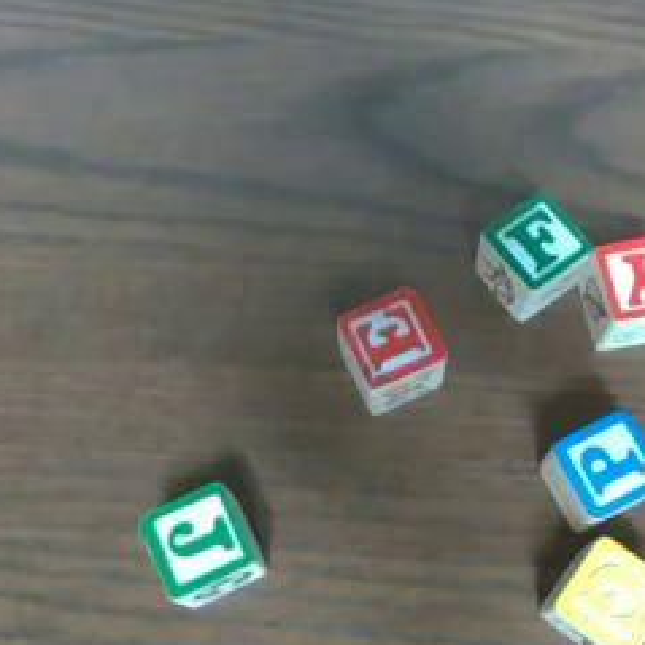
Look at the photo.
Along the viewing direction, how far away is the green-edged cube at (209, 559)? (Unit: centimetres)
Roughly 28.2 centimetres.
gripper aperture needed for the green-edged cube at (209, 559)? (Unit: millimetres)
That'd be about 31 millimetres.
